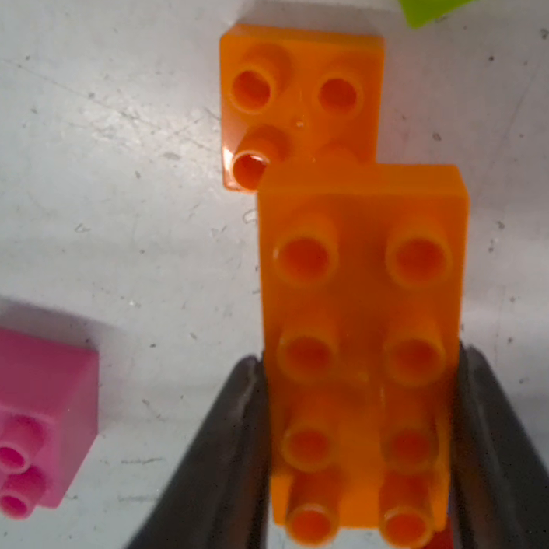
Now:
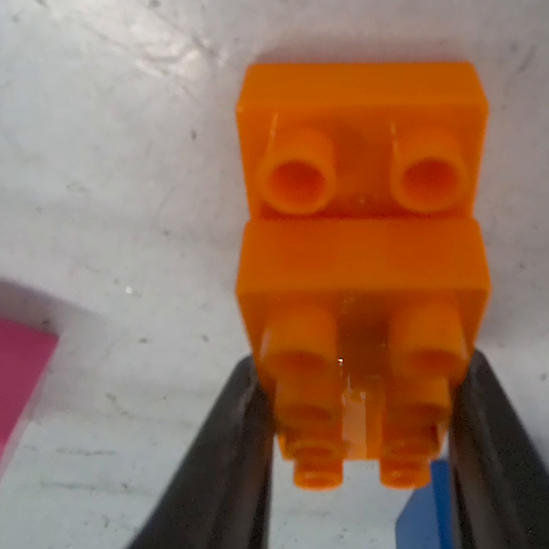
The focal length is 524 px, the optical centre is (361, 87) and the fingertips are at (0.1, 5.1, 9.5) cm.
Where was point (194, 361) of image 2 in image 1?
[192, 358]
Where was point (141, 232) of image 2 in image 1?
[127, 255]
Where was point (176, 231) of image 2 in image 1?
[148, 248]
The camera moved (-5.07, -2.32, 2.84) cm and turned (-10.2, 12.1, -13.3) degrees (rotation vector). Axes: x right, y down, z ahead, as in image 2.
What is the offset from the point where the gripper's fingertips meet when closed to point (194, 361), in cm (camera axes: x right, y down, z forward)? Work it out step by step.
Same point in image 1: (192, 358)
Lens distortion: small
Corrected for the turn = (192, 358) rotated by (10.2, -12.1, 13.3) degrees = (25, 211)
Disparity in x = 25 − 194 = -169 px
Pixels from centre = 25 − 361 = -336 px
Depth = (focal length × move right − pixels from centre × move ahead) / disparity = (524 × (-5.07) − (-336) × 2.84) / (-169) = (-2656.68 − (-954.24)) / (-169) = -1702.44 / (-169) = 10.1 cm
Right of the camera ≈ -3.2 cm
Down from the camera ≈ 4.9 cm
Offset = (right, down, depth) − fingertips = (-3.2, 4.9, 10.1) − (0.1, 5.1, 9.5) = (-3.3, -0.2, 0.6) cm
Would the fingertips close on that exact spot? maybe
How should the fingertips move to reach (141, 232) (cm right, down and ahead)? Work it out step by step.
Same point in image 1: (127, 255)
Lens distortion: small
Corrected for the turn = (127, 255) rotated by (10.2, -12.1, 13.3) degrees = (-37, 96)
Disparity in x = -37 − 141 = -178 px
Pixels from centre = -37 − 361 = -398 px
Depth = (focal length × move right − pixels from centre × move ahead) / disparity = (524 × (-5.07) − (-398) × 2.84) / (-178) = (-2656.68 − (-1130.32)) / (-178) = -1526.36 / (-178) = 8.6 cm
Right of the camera ≈ -3.6 cm
Down from the camera ≈ 2.2 cm
Offset = (right, down, depth) − fingertips = (-3.6, 2.2, 8.6) − (0.1, 5.1, 9.5) = (-3.7, -2.9, -0.9) cm
Would the fingertips close on that exact spot? no
